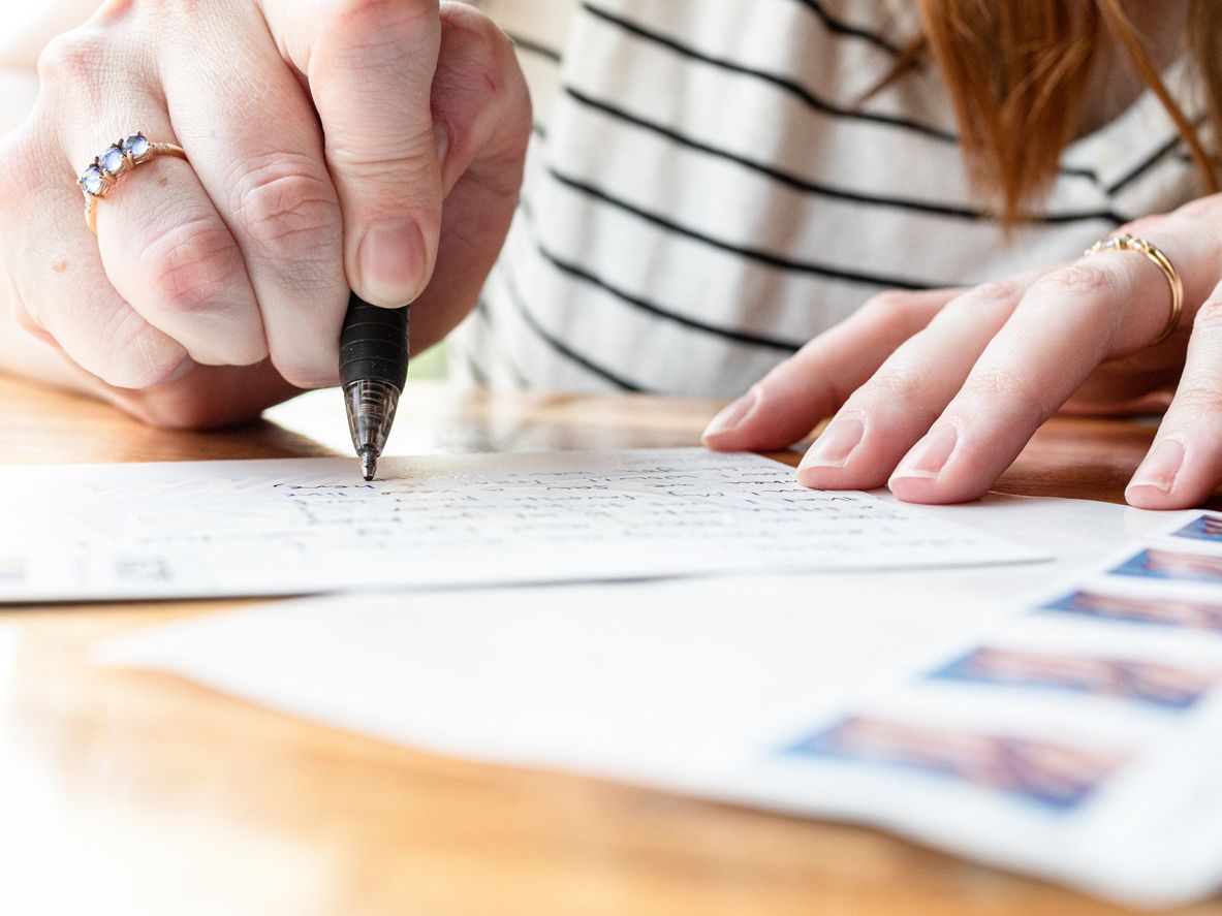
Please tell me the depth of the pen seen at x=372, y=374 as seen from the camera. Roughly is fine. The depth of the pen seen at x=372, y=374 is 277 mm.
please estimate depth for the gemstone ring seen at x=118, y=168
Roughly is fine. In this image, the depth of the gemstone ring seen at x=118, y=168 is roughly 278 mm.
How much depth separates the spot at pixel x=164, y=692 from the spot at pixel x=801, y=383? Roughly is fine. The depth of the spot at pixel x=801, y=383 exceeds that of the spot at pixel x=164, y=692 by 153 mm.
From the camera, how far is the gold ring seen at x=1160, y=264? Roughly is fine. The camera sees the gold ring seen at x=1160, y=264 at a depth of 317 mm.
what depth is the pen grip seen at x=373, y=343 at
Roughly is fine. The z-distance from the camera to the pen grip seen at x=373, y=343 is 280 mm.
